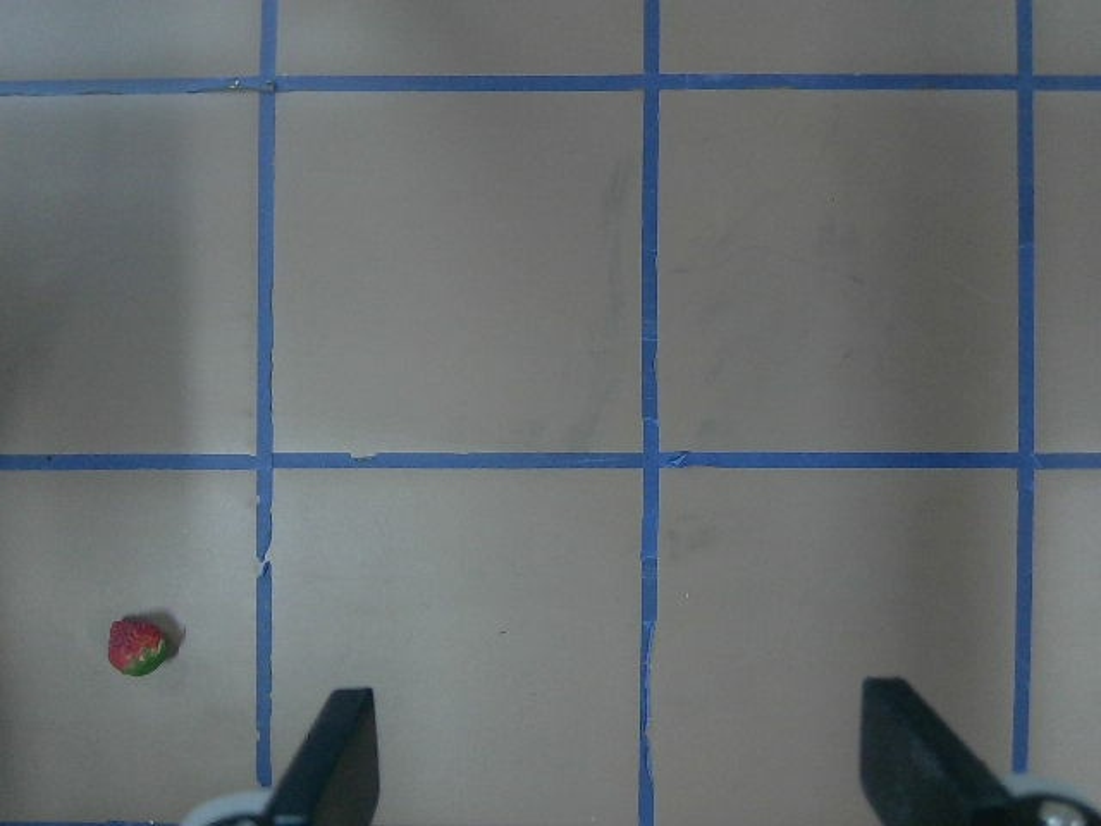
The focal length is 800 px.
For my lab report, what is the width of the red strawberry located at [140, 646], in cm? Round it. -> 3 cm
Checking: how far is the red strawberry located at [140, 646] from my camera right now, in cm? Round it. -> 49 cm
